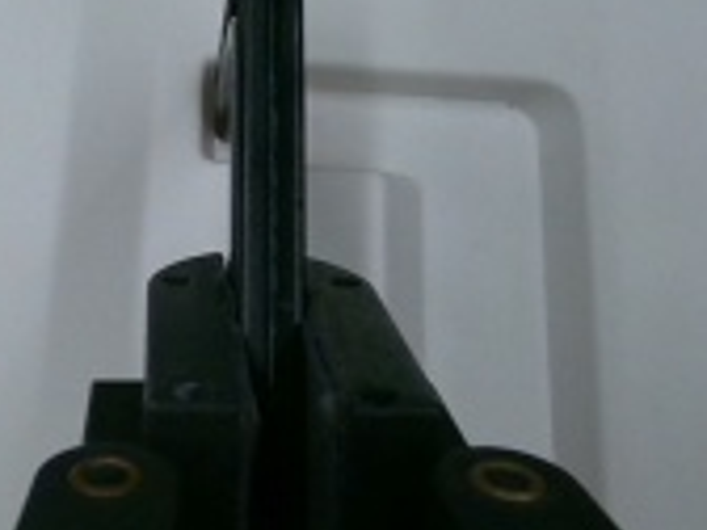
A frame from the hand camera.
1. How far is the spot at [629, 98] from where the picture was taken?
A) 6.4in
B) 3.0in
A) 6.4in
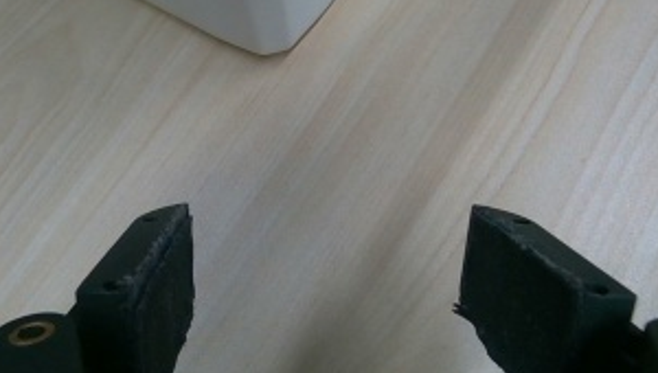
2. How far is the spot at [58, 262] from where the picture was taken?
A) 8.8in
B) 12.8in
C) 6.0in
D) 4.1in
C) 6.0in
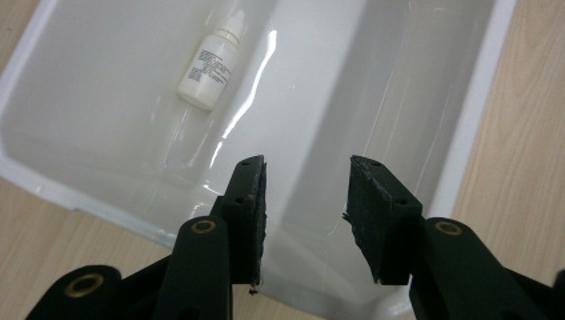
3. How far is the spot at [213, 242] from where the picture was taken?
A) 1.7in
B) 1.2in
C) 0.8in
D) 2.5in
D) 2.5in
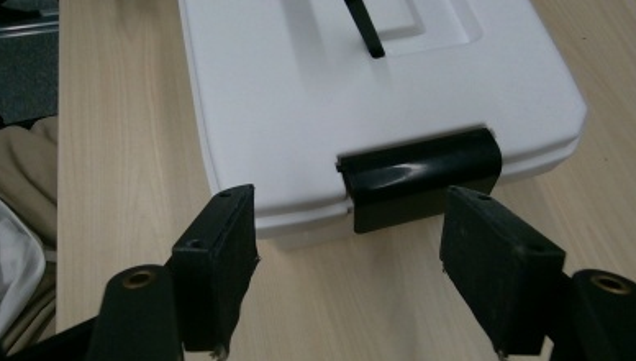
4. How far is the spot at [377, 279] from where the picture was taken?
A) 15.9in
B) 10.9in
B) 10.9in
